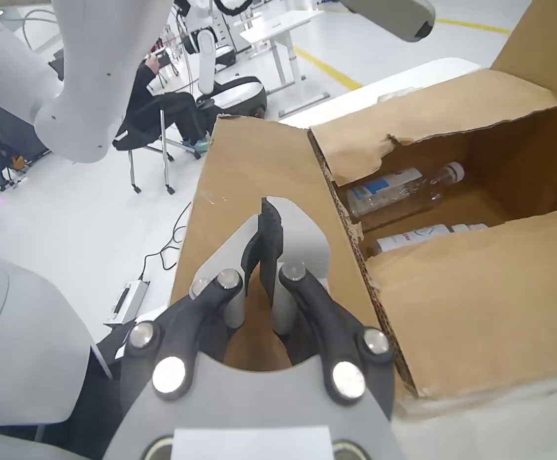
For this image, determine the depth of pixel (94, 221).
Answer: ~193.3 centimeters
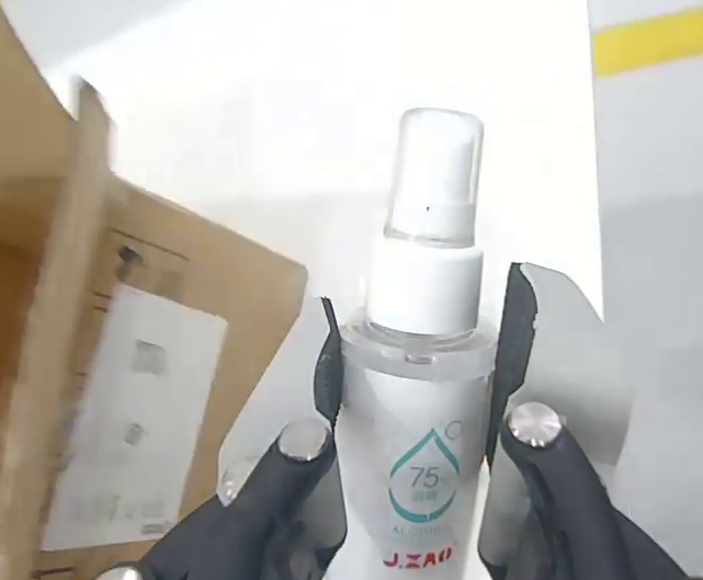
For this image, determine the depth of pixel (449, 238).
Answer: ~11.4 centimeters
